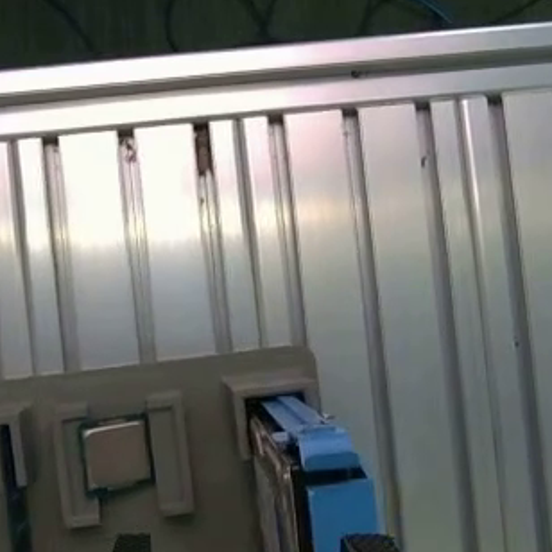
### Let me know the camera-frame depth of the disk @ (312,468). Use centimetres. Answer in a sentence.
The disk @ (312,468) is at a depth of 21.2 cm.

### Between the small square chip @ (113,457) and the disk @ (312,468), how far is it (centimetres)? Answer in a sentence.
The distance of the disk @ (312,468) from the small square chip @ (113,457) is about 16.4 cm.

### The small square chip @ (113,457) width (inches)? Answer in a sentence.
The real width of the small square chip @ (113,457) is roughly 1.2 in.

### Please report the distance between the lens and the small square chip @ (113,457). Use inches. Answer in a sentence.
In this image, the depth of the small square chip @ (113,457) is roughly 13.9 in.

